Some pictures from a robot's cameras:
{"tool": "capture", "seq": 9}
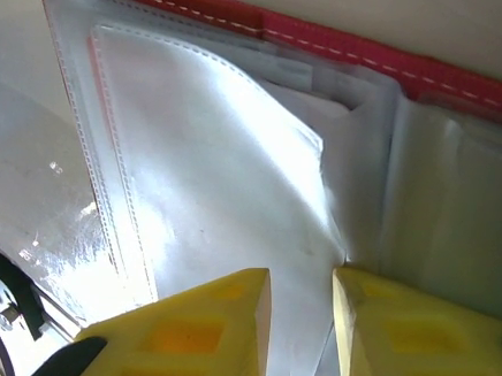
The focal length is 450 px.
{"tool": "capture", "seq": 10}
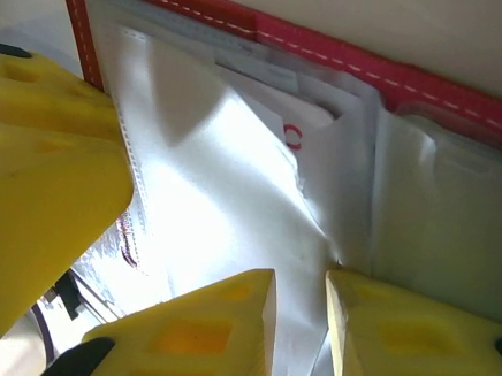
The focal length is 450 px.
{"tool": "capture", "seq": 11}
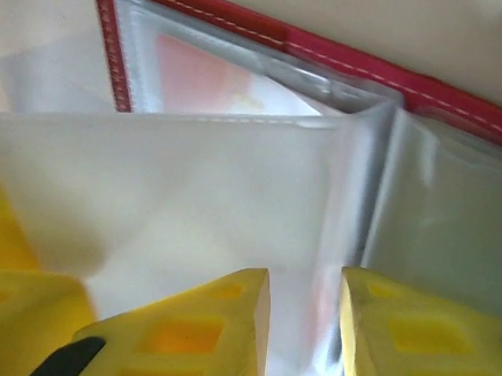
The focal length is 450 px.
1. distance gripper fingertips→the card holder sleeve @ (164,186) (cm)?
The fingertips are 3.6 cm from the card holder sleeve @ (164,186).
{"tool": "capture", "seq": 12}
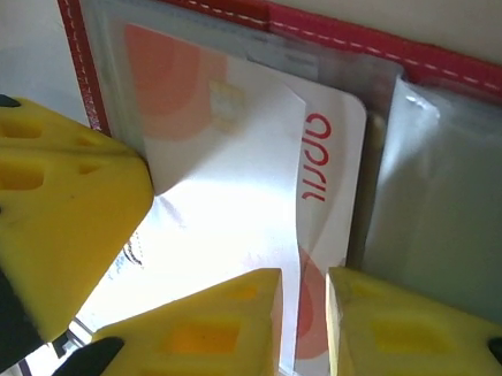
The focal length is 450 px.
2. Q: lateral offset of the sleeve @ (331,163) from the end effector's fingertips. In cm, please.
0.4 cm right.
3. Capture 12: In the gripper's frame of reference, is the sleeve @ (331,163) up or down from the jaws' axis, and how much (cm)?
Jog 3.1 cm up.
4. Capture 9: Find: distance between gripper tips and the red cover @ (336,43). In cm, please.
5.3 cm.
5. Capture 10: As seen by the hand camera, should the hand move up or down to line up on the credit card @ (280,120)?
In the picture, up.
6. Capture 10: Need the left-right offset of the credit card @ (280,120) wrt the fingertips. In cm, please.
Roughly 0.5 cm left.
